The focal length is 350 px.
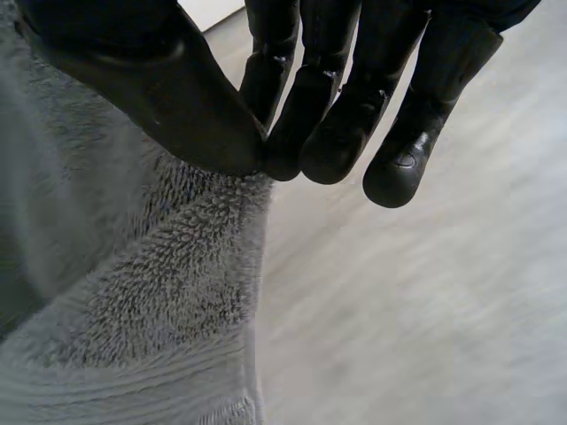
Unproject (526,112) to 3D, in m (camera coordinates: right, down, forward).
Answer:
(0.503, -0.198, 0.705)

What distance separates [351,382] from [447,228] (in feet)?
1.011

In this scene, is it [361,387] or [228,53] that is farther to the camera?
[228,53]

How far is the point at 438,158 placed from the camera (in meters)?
0.676

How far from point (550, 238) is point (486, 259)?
119 millimetres

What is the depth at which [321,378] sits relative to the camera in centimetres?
52.4

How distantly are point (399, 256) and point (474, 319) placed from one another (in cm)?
14.7

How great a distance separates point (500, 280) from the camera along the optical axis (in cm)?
56.5

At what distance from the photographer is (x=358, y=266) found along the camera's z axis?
59.5 cm

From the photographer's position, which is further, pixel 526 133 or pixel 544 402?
pixel 526 133

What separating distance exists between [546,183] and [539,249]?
0.135m

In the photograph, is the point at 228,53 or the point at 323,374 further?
the point at 228,53

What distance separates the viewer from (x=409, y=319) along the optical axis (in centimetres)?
55.1

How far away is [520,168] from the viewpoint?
2.138 feet

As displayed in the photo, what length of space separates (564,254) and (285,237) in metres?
0.467

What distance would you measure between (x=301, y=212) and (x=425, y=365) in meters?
0.316

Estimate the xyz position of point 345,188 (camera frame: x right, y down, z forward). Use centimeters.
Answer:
(12.4, -4.1, 66.3)

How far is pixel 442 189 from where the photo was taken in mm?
646

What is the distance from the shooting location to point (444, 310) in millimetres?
552

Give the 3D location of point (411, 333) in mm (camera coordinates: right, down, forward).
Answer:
(204, 193, 541)

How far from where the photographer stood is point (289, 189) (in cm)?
67.3
